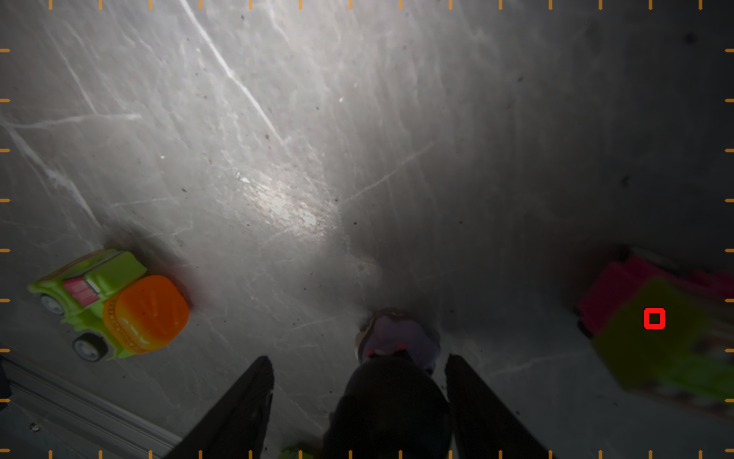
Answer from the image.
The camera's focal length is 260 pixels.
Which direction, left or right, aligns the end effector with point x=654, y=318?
Right
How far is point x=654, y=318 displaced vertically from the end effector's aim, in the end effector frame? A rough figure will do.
Up 4 cm
